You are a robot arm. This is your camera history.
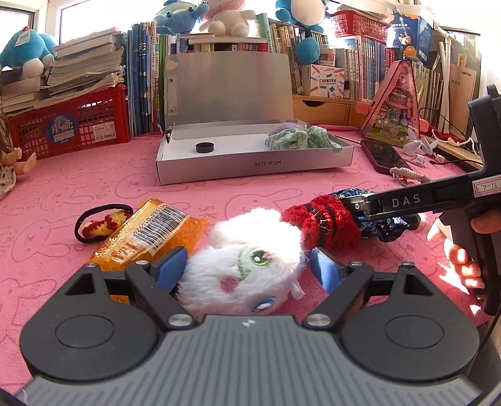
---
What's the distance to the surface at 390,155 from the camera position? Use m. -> 0.417 m
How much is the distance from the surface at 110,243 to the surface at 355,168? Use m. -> 0.379 m
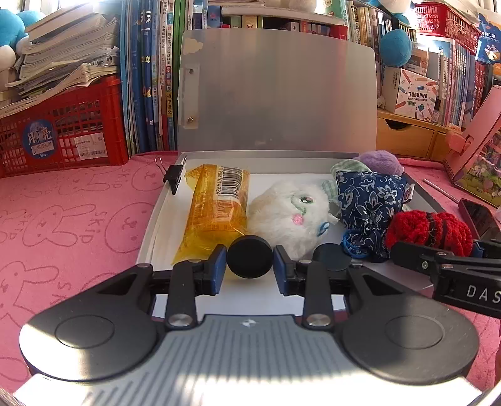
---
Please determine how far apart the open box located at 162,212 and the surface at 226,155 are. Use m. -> 0.127 m
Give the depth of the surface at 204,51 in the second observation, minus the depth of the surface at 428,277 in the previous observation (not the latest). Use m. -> 0.131 m
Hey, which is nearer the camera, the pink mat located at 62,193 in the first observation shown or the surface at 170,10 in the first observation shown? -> the pink mat located at 62,193 in the first observation shown
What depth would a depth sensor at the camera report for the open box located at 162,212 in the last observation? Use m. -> 0.205 m
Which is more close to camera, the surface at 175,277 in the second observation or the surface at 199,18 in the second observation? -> the surface at 175,277 in the second observation
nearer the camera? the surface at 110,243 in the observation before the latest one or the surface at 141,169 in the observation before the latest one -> the surface at 110,243 in the observation before the latest one
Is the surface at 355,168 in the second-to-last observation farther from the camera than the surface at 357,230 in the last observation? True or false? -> true
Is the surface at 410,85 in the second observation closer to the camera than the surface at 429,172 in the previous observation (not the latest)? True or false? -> true
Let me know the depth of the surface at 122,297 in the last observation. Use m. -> 0.065 m
